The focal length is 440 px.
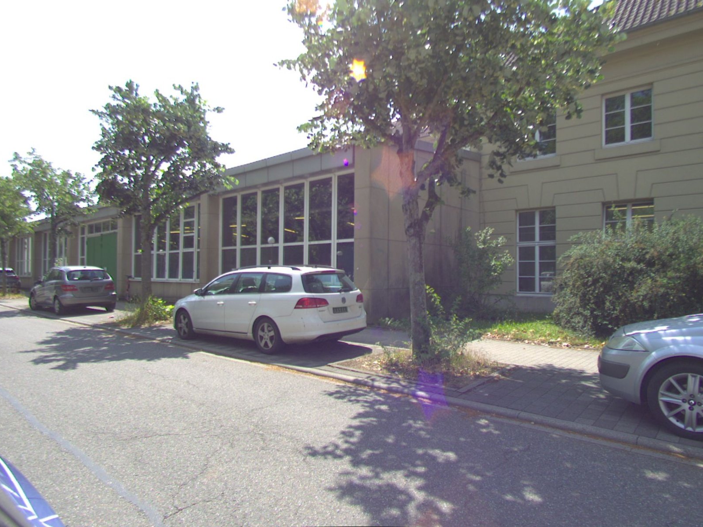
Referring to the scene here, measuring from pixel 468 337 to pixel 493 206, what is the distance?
7.23 m

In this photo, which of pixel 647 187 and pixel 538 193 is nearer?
pixel 647 187

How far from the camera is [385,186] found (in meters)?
11.2

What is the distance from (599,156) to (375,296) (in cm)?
798

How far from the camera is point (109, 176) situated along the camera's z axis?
43.8ft

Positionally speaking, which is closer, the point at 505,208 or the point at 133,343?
the point at 133,343

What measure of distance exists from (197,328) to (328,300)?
3143 millimetres

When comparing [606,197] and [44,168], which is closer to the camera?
[606,197]

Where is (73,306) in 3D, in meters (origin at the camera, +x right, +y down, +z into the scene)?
(-9.19, 1.38, 14.70)

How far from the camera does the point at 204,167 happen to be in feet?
40.7

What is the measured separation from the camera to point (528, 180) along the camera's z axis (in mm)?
14135

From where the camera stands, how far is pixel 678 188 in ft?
37.6

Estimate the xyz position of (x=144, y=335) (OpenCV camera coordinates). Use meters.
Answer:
(-4.81, 1.64, 10.33)

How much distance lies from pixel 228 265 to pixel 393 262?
305 inches

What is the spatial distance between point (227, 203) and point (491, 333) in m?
11.2

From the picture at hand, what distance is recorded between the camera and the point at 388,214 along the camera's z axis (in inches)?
443

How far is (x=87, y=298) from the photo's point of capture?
15072 millimetres

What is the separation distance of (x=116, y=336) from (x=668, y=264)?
11.7 m

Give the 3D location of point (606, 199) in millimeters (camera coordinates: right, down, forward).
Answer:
(7434, -1827, 12614)

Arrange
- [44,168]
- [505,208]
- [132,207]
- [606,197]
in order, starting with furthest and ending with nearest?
[44,168] → [505,208] → [132,207] → [606,197]

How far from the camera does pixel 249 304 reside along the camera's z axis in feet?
25.3

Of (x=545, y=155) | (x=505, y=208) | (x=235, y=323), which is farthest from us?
(x=505, y=208)

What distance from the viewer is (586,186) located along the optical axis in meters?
13.0
